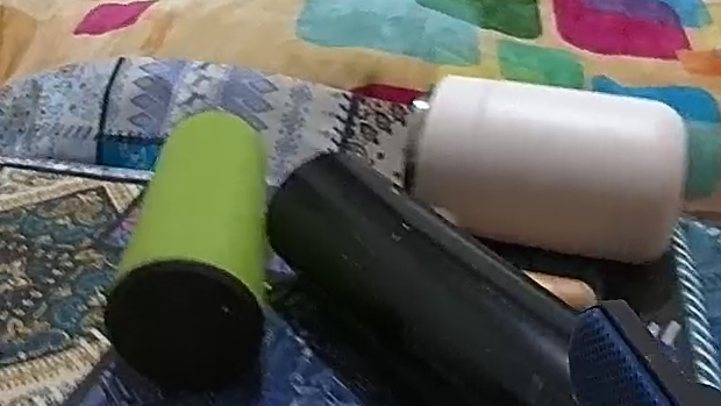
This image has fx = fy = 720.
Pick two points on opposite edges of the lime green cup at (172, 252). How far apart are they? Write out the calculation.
True size ≈ 5.8 cm
Edge pixels: (123, 250), (265, 257)
Size in the image = √((265 - 123)² + (257 - 250)²) = 142 px
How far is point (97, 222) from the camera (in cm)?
41.9
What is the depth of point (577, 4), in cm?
77.3
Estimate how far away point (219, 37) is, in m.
0.685
